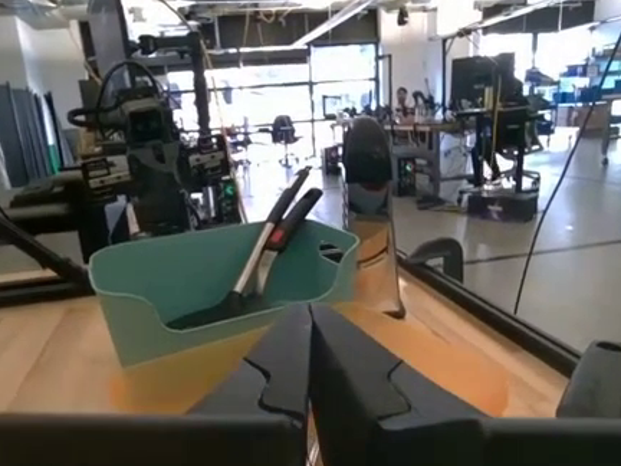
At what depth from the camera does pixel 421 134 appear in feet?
15.754

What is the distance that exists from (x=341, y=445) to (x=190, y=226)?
67.5 cm

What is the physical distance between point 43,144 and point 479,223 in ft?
15.766

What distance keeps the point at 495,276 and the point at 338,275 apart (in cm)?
256.6

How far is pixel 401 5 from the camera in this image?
5.215m

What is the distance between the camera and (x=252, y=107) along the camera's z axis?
5.033m

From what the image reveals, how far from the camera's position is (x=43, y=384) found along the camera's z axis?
1.522ft

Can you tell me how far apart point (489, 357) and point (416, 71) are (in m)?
5.309

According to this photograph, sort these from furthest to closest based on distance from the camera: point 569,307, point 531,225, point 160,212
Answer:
point 531,225, point 569,307, point 160,212

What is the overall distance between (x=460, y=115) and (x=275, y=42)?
2344mm

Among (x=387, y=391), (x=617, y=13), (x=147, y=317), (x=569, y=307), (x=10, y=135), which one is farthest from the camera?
(x=617, y=13)

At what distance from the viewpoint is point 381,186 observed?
1.858 feet

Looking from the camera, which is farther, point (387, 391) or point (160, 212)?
point (160, 212)

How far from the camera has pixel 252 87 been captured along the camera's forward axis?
4986 millimetres

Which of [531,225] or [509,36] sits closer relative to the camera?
[531,225]

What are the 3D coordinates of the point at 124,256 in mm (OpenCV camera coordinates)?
(-219, 28, 526)

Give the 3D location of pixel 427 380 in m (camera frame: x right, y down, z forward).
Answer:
(0.017, 0.022, 0.069)

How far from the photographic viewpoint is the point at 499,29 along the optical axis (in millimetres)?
5346

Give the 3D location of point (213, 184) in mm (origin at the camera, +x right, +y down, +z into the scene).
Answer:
(-139, -68, 652)

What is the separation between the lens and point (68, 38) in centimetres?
499.3

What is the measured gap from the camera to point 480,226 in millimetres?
3779

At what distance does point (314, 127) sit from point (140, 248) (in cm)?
472.1

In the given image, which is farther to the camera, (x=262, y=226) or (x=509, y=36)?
(x=509, y=36)
